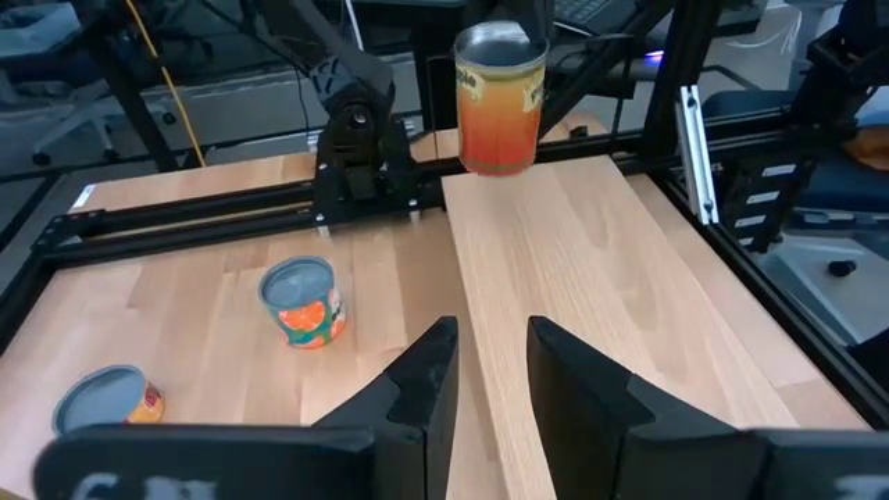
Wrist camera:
For a 10 cm opening, is the can @ 300,299 narrow enough?
yes
Depth reading at the can @ 300,299? Answer in cm. Leave out the unit.
38
How much length does the can @ 300,299 have? Answer in cm. Leave out the unit.
8
